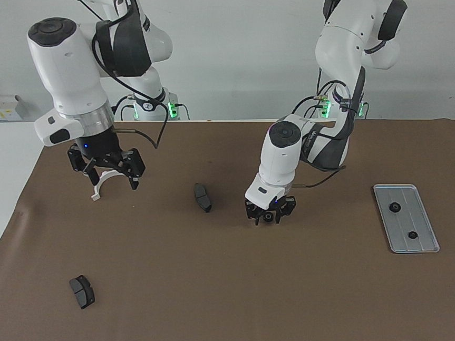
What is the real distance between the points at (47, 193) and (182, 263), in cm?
50.9
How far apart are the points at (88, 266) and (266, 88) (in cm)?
139.1
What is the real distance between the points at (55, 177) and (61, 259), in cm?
30.6
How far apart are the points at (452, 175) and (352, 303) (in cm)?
60.1
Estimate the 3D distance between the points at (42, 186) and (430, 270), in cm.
120.8
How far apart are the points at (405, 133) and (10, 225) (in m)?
1.354
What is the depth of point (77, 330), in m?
0.800
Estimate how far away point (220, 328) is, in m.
0.808
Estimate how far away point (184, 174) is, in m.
1.095
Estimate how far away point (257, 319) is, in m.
0.823
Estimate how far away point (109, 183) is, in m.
1.061
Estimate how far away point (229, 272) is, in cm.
89.6
